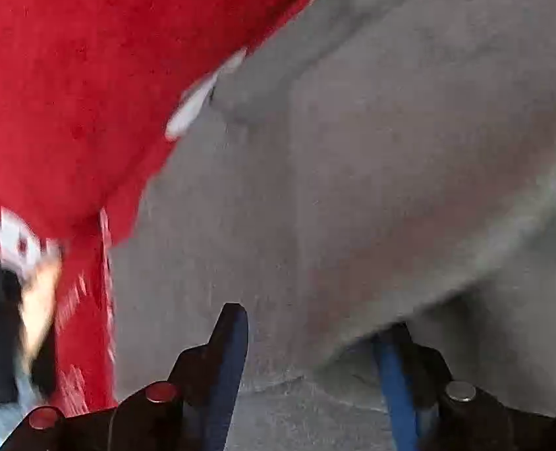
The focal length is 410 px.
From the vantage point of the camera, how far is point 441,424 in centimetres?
7.3

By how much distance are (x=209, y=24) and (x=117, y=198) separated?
26.4cm

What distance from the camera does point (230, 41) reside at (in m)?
0.265

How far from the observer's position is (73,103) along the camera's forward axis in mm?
302

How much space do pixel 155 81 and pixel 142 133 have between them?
73 millimetres

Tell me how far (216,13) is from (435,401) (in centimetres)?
25.1

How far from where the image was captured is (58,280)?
717 mm

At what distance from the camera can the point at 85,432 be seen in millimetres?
76

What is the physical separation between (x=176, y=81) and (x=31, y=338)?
2.474ft

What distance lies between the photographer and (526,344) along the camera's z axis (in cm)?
10.7

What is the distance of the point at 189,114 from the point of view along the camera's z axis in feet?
1.053

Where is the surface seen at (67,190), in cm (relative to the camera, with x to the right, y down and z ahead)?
(-25.4, -3.9, 44.1)

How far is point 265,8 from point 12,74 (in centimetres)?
21.5

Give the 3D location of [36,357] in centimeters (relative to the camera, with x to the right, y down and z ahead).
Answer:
(-54.0, 29.6, 75.5)

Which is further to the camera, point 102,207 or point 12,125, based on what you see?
point 102,207

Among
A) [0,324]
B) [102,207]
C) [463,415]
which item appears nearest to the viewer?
[463,415]

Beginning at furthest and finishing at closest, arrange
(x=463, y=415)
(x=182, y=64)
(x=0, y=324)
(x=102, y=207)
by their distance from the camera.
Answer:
(x=0, y=324)
(x=102, y=207)
(x=182, y=64)
(x=463, y=415)

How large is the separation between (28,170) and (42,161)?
37 millimetres

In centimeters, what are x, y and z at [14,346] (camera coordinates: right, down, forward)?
(-58.2, 26.9, 73.0)

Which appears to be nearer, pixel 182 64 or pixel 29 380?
pixel 182 64

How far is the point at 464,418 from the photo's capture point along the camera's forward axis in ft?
0.225

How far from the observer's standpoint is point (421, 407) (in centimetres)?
7.5

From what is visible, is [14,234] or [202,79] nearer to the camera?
[202,79]
